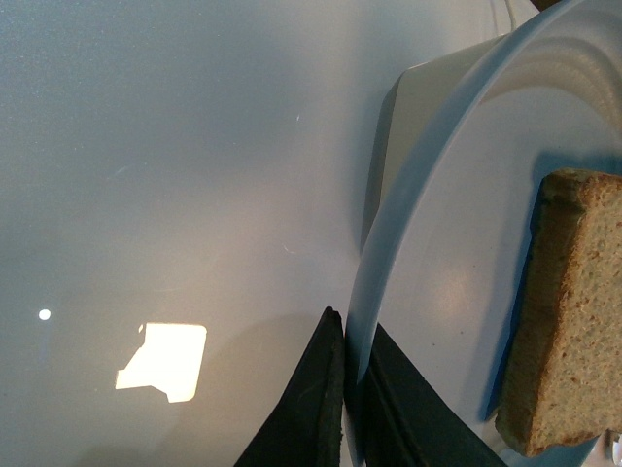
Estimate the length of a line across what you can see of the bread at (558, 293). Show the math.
True span: about 10.8 cm
Opposite edges: (558, 170), (558, 444)
Span in pixels = 444 - 170 = 274 px
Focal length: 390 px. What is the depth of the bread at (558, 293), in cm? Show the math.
Depth = focal length * true span / span in pixels = 390 * 10.8 / 274 = 15.4 cm
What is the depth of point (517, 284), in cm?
14.7
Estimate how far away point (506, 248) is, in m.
0.139
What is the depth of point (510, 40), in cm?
8.6
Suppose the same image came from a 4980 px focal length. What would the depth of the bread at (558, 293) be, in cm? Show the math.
Depth = focal length * true span / span in pixels = 4980 * 10.8 / 274 = 196.3 cm
